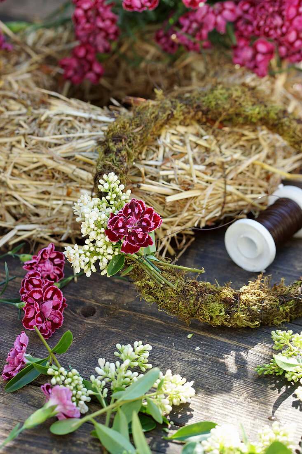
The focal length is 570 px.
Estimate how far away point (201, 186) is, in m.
0.477
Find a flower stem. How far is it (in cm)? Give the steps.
Location: (181, 267)
Edges: (149, 259), (204, 272)
Apparent size = sqrt((204 - 149)^2 + (272 - 259)^2) = 57 px
Physical size ≈ 3.8 cm
Depth = focal length * physical size / apparent size = 570 * 3.8 / 57 = 38.0 cm
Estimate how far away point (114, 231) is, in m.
0.370
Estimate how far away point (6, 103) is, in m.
0.531
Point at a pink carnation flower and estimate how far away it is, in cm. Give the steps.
Location: (44, 308)
Edges: (40, 333), (48, 280)
Apparent size = sqrt((48 - 40)^2 + (333 - 280)^2) = 54 px
Physical size ≈ 3.7 cm
Depth = focal length * physical size / apparent size = 570 * 3.7 / 54 = 39.1 cm
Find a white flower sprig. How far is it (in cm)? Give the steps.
Location: (97, 226)
Edges: (85, 273), (112, 172)
Apparent size = sqrt((112 - 85)^2 + (273 - 172)^2) = 105 px
Physical size ≈ 6.9 cm
Depth = focal length * physical size / apparent size = 570 * 6.9 / 105 = 37.5 cm
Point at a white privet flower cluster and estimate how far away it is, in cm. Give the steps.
Location: (127, 377)
Edges: (98, 362), (193, 395)
Apparent size = sqrt((193 - 98)^2 + (395 - 362)^2) = 101 px
Physical size ≈ 6.1 cm
Depth = focal length * physical size / apparent size = 570 * 6.1 / 101 = 34.4 cm
